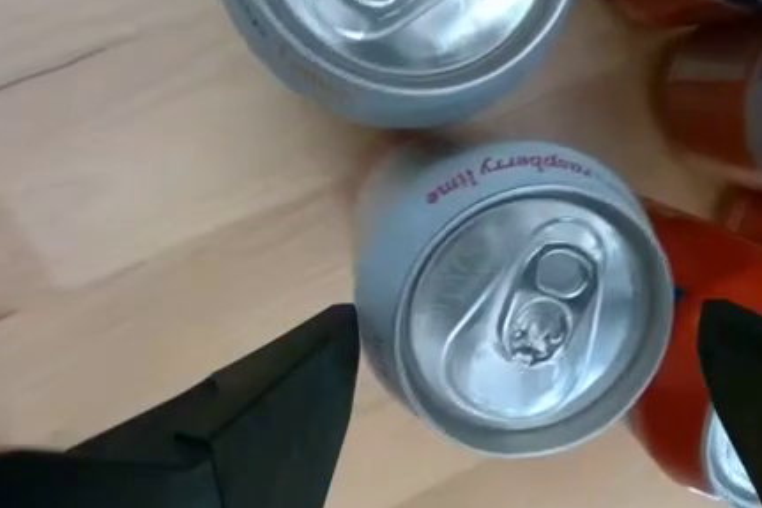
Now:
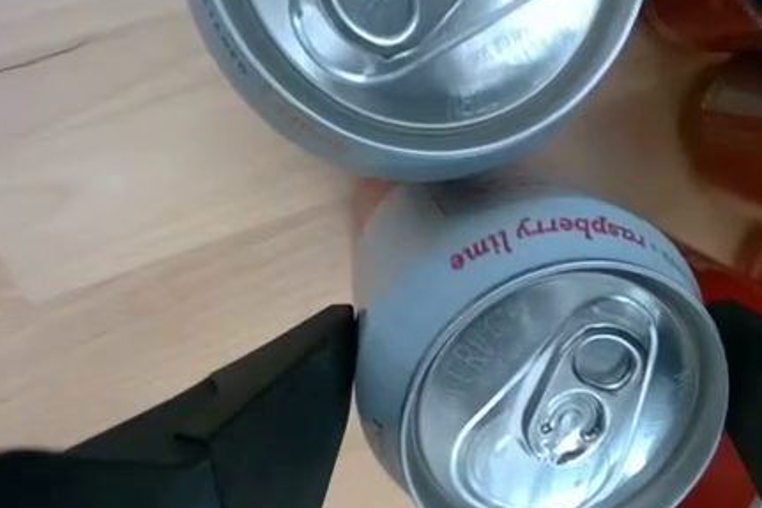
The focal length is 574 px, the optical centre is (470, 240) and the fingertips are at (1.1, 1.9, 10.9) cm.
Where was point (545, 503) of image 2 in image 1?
[524, 404]
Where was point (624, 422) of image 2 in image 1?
[585, 326]
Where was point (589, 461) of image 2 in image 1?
[557, 362]
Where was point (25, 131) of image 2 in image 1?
[56, 131]
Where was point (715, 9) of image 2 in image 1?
out of view
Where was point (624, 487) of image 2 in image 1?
[592, 388]
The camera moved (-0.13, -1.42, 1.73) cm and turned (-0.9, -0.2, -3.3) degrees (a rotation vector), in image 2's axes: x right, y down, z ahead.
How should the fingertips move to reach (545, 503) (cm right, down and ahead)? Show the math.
Same point in image 1: (524, 404)
Lens distortion: small
Without the rotation = (524, 404) rotated by (0.9, 0.2, 3.3) degrees = (517, 397)
Shift in y = 397 - 503 = -106 px
Pixels from centre = 397 - 240 = 157 px
Depth = (focal length * move down - pixels from centre * move ahead) / shift = (574 * (-1.42) - 157 * 1.73) / (-106) = (-815.08 - 271.61) / (-106) = -1086.69 / (-106) = 10.3 cm
Right of the camera = (x - centre x) * depth / focal length = (545 - 470) * 10.3 / 574 = 1.3 cm
Down from the camera = (y - centre y) * depth / focal length = (503 - 240) * 10.3 / 574 = 4.7 cm
From the fingertips = (right, down, depth) - fingertips = (1.3, 4.7, 10.3) - (1.1, 1.9, 10.9) = (0.2, 2.8, -0.6) cm
Between the fingers? no
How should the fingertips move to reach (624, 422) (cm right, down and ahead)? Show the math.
Same point in image 1: (585, 326)
Lens distortion: small
Without the rotation = (585, 326) rotated by (0.9, 0.2, 3.3) degrees = (582, 323)
Shift in y = 323 - 422 = -99 px
Pixels from centre = 323 - 240 = 83 px
Depth = (focal length * move down - pixels from centre * move ahead) / shift = (574 * (-1.42) - 83 * 1.73) / (-99) = (-815.08 - 143.59) / (-99) = -958.67 / (-99) = 9.7 cm
Right of the camera = (x - centre x) * depth / focal length = (624 - 470) * 9.7 / 574 = 2.6 cm
Down from the camera = (y - centre y) * depth / focal length = (422 - 240) * 9.7 / 574 = 3.1 cm
From the fingertips = (right, down, depth) - fingertips = (2.6, 3.1, 9.7) - (1.1, 1.9, 10.9) = (1.5, 1.2, -1.2) cm
Between the fingers? yes
